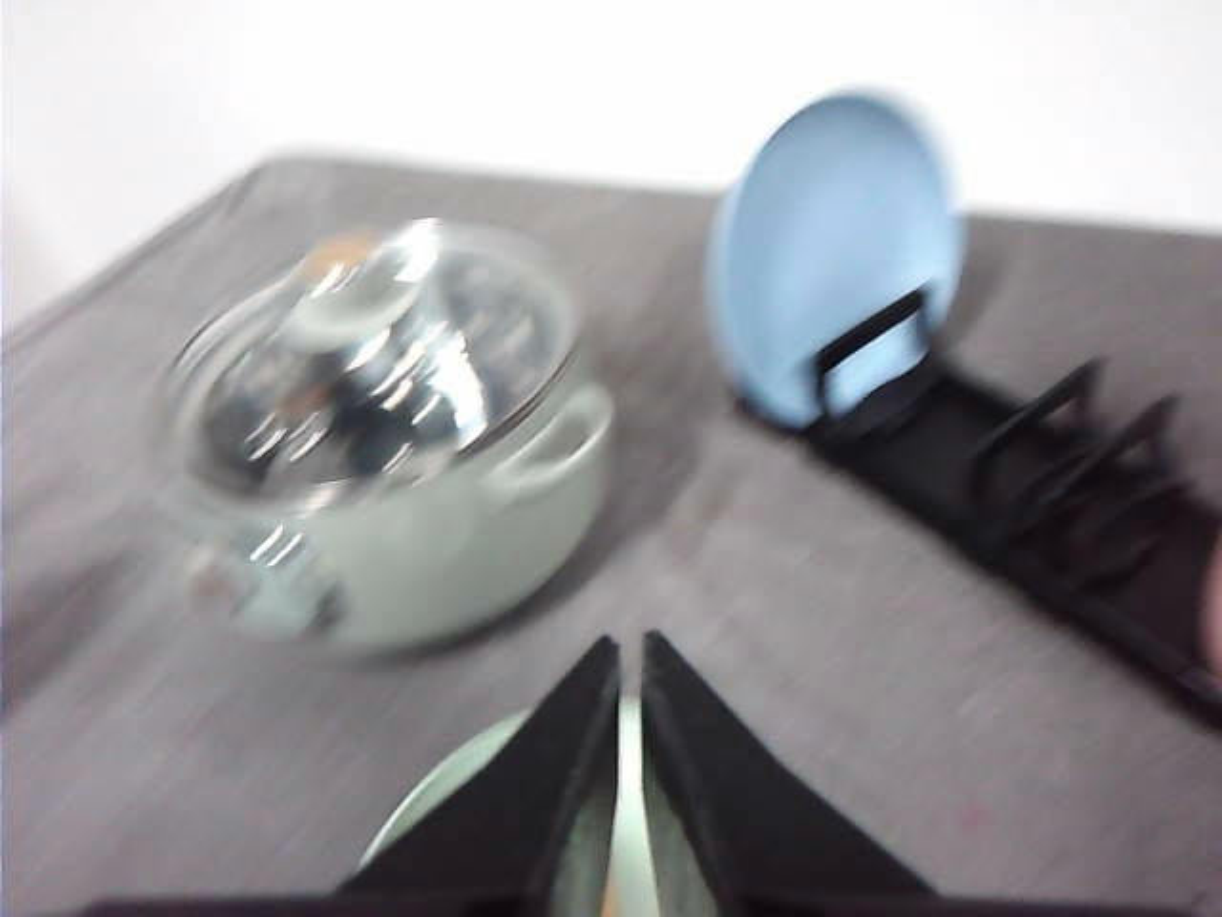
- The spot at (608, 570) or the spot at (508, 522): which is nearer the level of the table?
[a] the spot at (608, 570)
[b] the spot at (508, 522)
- a
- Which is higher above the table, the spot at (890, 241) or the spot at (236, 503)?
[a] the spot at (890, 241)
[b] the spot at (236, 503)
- b
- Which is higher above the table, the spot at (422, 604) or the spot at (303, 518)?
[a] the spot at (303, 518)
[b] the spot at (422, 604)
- a
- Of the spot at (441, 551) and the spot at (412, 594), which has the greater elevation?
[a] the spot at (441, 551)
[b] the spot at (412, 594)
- a
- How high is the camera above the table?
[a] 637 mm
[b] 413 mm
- b
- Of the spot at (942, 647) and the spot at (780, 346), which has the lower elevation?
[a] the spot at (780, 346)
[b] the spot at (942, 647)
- b
